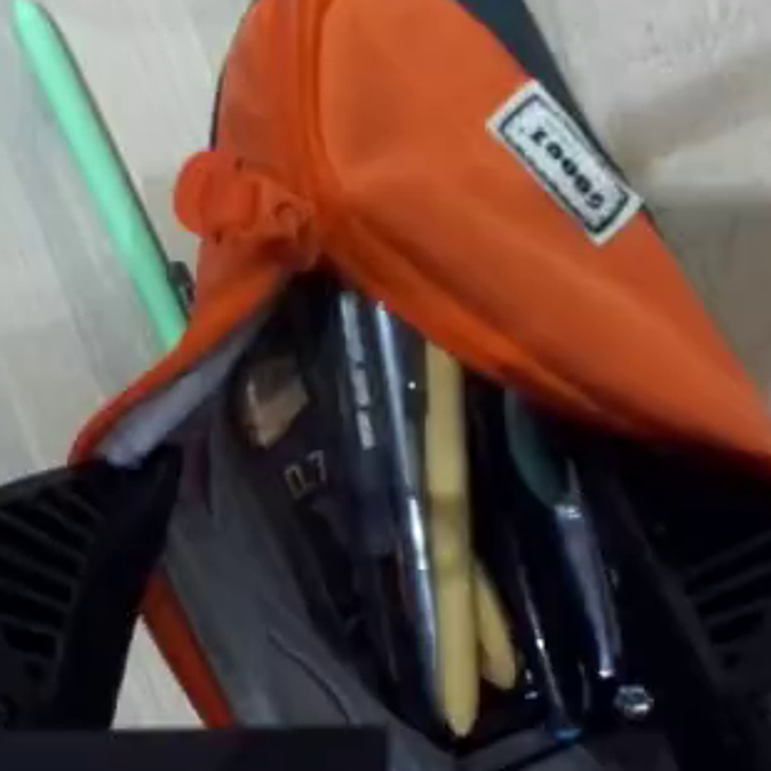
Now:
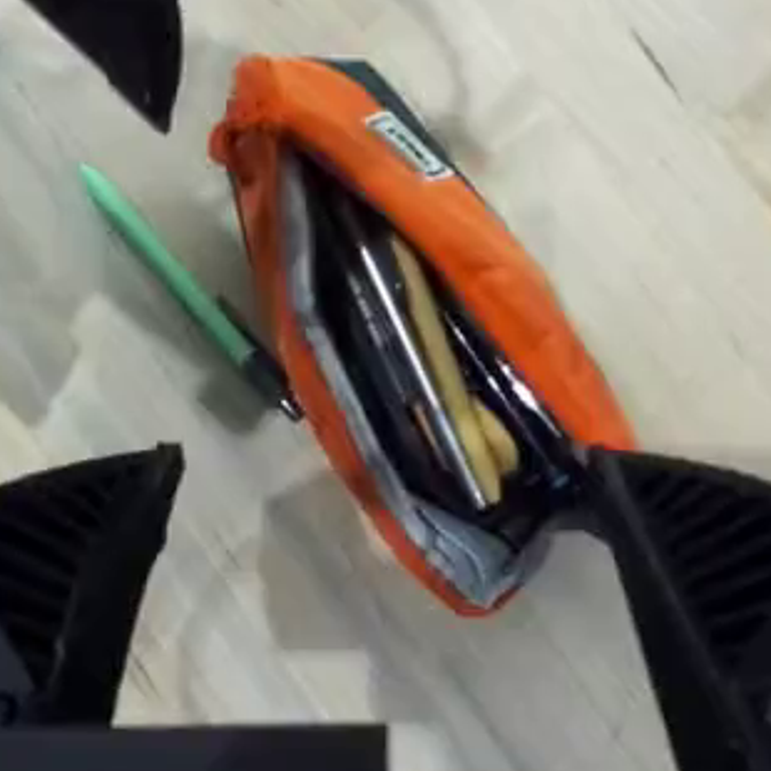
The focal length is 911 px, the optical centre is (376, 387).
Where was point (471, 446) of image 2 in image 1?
[451, 640]
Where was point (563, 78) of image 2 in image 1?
out of view
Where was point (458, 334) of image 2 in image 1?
[490, 475]
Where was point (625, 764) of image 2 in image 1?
out of view
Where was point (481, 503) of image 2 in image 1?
[442, 719]
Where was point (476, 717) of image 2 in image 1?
out of view
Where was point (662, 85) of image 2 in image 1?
out of view
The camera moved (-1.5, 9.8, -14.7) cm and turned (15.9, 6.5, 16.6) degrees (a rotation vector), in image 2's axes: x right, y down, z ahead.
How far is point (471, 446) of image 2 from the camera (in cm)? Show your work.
Match in image 1: (451, 640)
Lens distortion: small
Without the rotation = (451, 640) rotated by (-15.9, -6.5, -16.6) degrees = (468, 914)
Disparity in y = 914 − 446 = 468 px
Pixels from centre = 914 − 387 = 527 px
Depth = (focal length × move down − pixels from centre × move ahead) ÷ disparity = (911 × 9.8 − 527 × (-14.7)) ÷ 468 = (8927.8 − (-7746.9)) ÷ 468 = 16674.7 ÷ 468 = 35.6 cm
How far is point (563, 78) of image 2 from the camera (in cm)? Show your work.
Match in image 1: out of view, so can't triangulate
Depth by eye ≈ 39.1 cm
